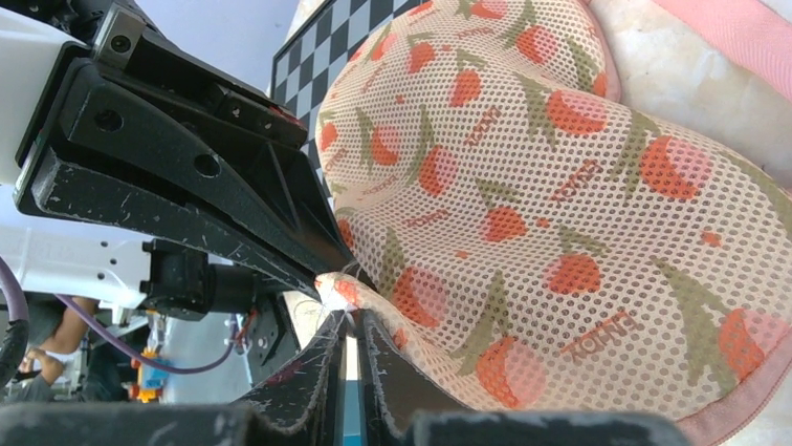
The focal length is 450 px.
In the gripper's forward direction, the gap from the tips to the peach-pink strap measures 120 millimeters.
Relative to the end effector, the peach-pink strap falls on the right.
